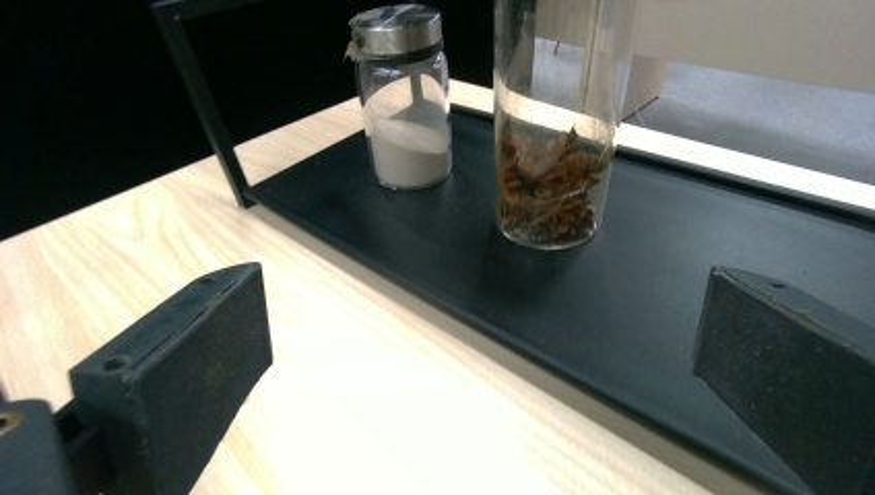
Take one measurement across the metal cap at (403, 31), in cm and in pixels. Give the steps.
Actual span ≈ 5.1 cm
Edges: (353, 31), (440, 31)
Apparent span = 440 − 353 = 87 px
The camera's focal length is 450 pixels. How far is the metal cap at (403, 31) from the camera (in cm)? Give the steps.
Depth = focal length × actual span ÷ apparent span = 450 × 5.1 ÷ 87 = 26.4 cm
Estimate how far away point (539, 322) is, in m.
0.219
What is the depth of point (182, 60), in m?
0.263
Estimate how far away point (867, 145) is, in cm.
154.8
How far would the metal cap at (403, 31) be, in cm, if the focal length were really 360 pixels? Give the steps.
Depth = focal length × actual span ÷ apparent span = 360 × 5.1 ÷ 87 = 21.1 cm
